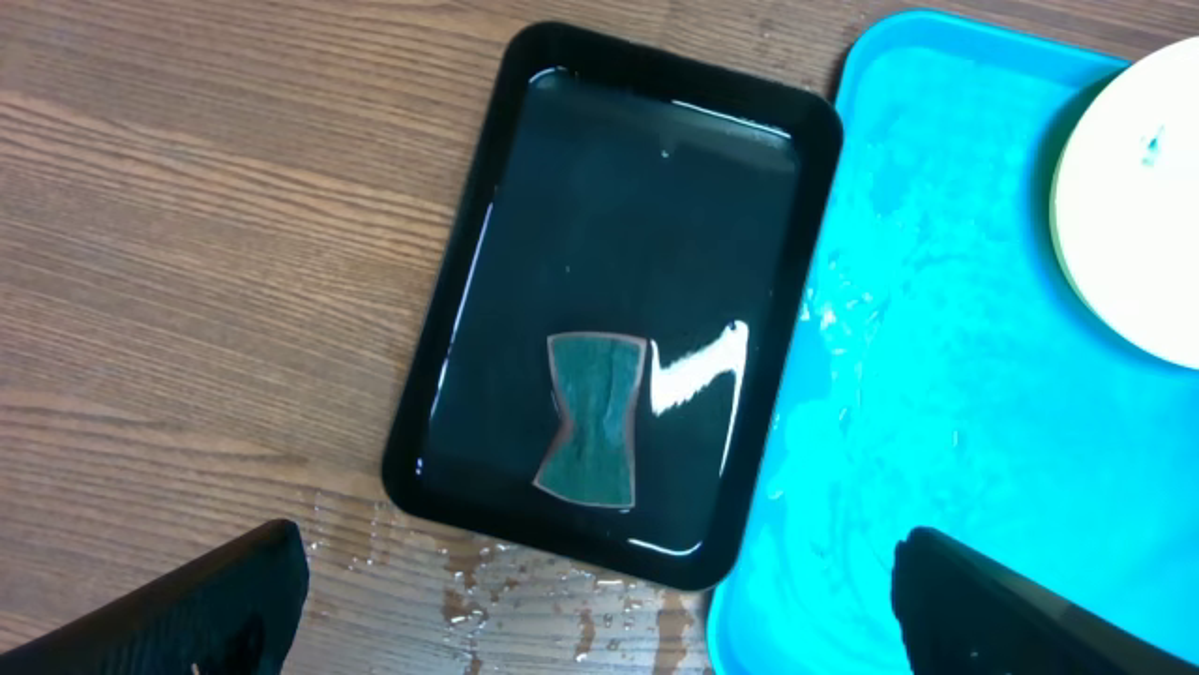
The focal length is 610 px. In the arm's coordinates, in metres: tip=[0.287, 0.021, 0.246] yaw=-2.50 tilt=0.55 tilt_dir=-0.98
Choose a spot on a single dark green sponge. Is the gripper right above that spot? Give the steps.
Single dark green sponge: at (594, 417)
Spot straight below the gripper: (587, 444)
Gap right in the picture ≈ 0.003 m
Gap up in the picture ≈ 0.014 m
Picture right, in the arm's axes = (cos(yaw), sin(yaw)) = (cos(-2.50), sin(-2.50)) = (-0.801, -0.598)
Picture up, in the arm's axes = (-sin(yaw), cos(yaw)) = (0.598, -0.801)
Move = gap right × picture right + gap up × picture up = 0.003 × (-0.801, -0.598) + 0.014 × (0.598, -0.801) = (0.006, -0.013) m
Target = tip + move = (0.287, 0.021) + (0.006, -0.013) = (0.293, 0.008) m
Distance to move = √(0.006² + (-0.013)²) = 0.014 m
Lined up (within 0.02 m)? 0.014 < 0.02, so yes
